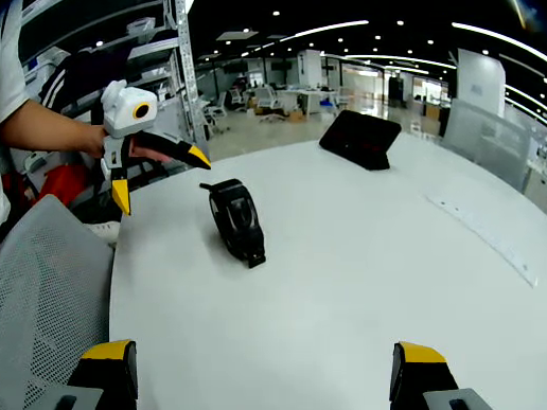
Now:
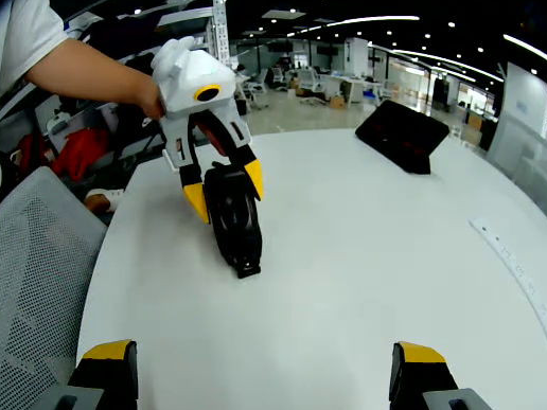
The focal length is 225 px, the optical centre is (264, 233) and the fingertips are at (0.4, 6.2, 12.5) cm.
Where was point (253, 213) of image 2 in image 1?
[254, 214]
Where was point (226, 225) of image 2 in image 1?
[235, 225]
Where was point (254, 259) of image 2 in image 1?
[260, 250]
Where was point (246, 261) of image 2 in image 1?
[253, 253]
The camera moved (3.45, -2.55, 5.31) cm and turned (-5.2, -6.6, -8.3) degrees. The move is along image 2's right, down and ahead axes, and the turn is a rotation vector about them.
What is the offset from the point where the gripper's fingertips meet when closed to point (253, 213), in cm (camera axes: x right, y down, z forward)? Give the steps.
Match in image 1: (254, 214)
Lens distortion: small
Without the rotation = (254, 214) rotated by (5.2, 6.6, 8.3) degrees = (284, 194)
Parallax in x = 284 - 253 = 31 px
Pixels from centre = 284 - 264 = 20 px
Depth = (focal length * move right - pixels from centre * move ahead) / parallax = (225 * 3.45 - 20 * 5.31) / 31 = (776.25 - 106.2) / 31 = 670.05 / 31 = 21.6 cm
Right of the camera = (x - centre x) * depth / focal length = (253 - 264) * 21.6 / 225 = -1.1 cm
Down from the camera = (y - centre y) * depth / focal length = (213 - 233) * 21.6 / 225 = -1.9 cm
Offset = (right, down, depth) - fingertips = (-1.1, -1.9, 21.6) - (0.4, 6.2, 12.5) = (-1.5, -8.1, 9.1) cm
Between the fingers? no
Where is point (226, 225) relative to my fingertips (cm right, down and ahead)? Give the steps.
Match in image 1: (235, 225)
Lens distortion: small
Without the rotation = (235, 225) rotated by (5.2, 6.6, 8.3) degrees = (264, 202)
Parallax in x = 264 - 226 = 38 px
Pixels from centre = 264 - 264 = 0 px
Depth = (focal length * move right - pixels from centre * move ahead) / parallax = (225 * 3.45 - 0 * 5.31) / 38 = (776.25 - 0) / 38 = 776.25 / 38 = 20.4 cm
Right of the camera = (x - centre x) * depth / focal length = (226 - 264) * 20.4 / 225 = -3.4 cm
Down from the camera = (y - centre y) * depth / focal length = (225 - 233) * 20.4 / 225 = -0.7 cm
Offset = (right, down, depth) - fingertips = (-3.4, -0.7, 20.4) - (0.4, 6.2, 12.5) = (-3.8, -6.9, 7.9) cm
Between the fingers? no
